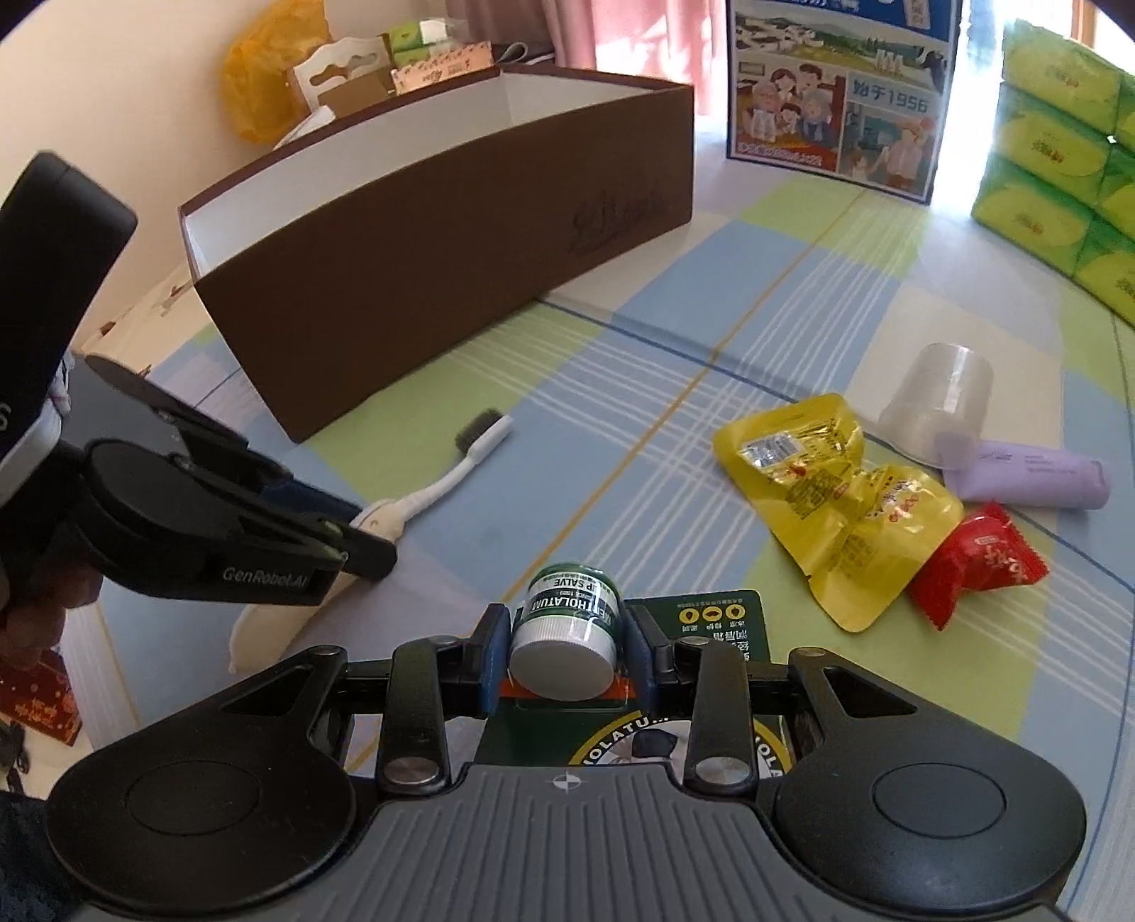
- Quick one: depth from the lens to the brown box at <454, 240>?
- Around 10.4 inches
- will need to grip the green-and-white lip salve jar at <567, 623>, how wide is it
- Around 0.9 inches
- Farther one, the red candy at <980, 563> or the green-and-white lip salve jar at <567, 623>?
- The red candy
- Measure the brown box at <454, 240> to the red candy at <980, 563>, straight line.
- Around 11.9 inches
